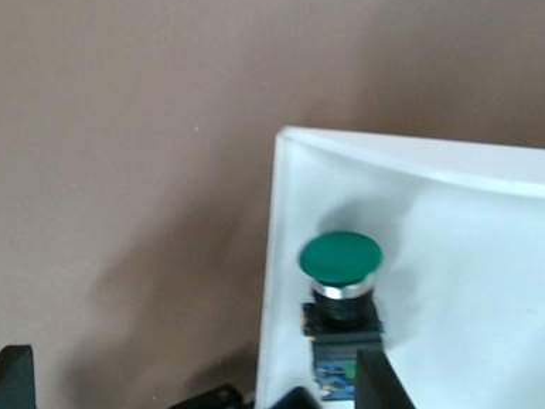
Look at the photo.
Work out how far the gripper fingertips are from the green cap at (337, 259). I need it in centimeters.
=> 11.4 centimeters.
